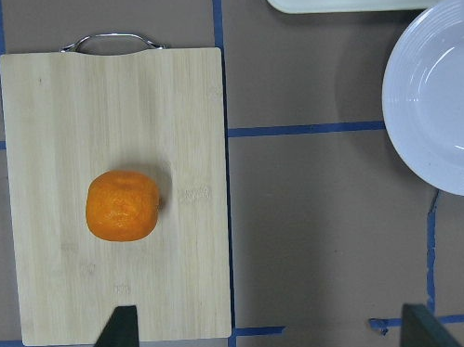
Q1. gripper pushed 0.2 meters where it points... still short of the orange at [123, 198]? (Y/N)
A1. Y

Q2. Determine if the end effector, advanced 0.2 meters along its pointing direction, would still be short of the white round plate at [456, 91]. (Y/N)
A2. Y

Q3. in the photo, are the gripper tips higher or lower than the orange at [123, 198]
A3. lower

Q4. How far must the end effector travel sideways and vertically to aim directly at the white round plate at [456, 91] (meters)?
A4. right: 0.242 meters; up: 0.103 meters

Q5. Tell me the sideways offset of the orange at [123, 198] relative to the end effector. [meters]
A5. left: 0.121 meters

